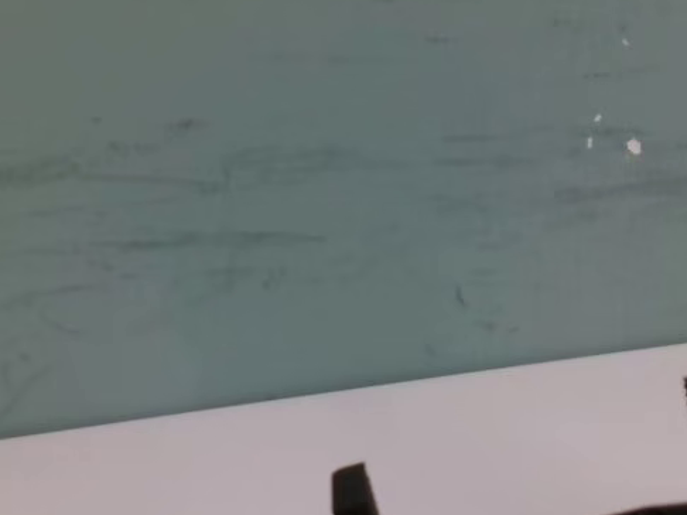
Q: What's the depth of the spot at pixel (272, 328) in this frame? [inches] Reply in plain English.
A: Somewhere near 19.1 in.
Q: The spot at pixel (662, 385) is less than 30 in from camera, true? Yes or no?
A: Yes.
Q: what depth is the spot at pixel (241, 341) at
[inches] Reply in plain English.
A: That's 19.1 in.
